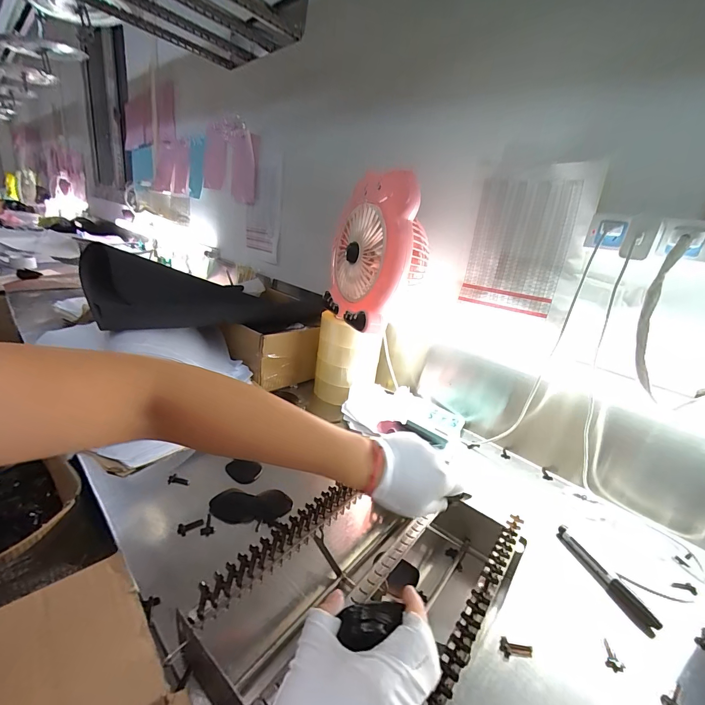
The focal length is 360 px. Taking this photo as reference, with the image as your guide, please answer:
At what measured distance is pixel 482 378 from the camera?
0.768 m

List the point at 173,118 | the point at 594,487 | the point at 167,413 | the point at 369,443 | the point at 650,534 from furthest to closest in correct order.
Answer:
the point at 173,118, the point at 594,487, the point at 650,534, the point at 369,443, the point at 167,413

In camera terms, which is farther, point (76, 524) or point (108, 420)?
point (76, 524)

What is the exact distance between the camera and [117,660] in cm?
28.7

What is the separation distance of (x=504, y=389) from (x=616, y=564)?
33.2 cm

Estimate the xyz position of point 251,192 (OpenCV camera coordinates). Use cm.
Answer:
(-32.0, -50.8, 114.0)

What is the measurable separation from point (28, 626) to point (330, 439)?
0.973 feet

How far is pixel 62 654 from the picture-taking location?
0.291 m

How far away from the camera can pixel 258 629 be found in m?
0.379

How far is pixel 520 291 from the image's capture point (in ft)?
2.094

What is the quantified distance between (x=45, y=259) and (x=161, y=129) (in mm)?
939

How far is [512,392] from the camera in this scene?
726mm

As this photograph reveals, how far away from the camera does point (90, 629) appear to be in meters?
0.307

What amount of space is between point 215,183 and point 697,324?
54.67 inches

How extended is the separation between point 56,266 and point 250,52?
1.675 m

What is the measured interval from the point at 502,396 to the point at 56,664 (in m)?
0.729

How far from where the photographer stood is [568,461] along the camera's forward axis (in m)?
0.684

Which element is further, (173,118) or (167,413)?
(173,118)

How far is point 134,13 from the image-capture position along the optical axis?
0.575 metres

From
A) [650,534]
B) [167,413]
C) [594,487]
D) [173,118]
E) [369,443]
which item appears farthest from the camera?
[173,118]

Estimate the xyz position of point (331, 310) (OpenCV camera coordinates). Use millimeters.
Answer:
(-45, -89, 768)

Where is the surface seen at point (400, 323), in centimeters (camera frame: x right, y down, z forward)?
(10.9, -6.6, 81.4)
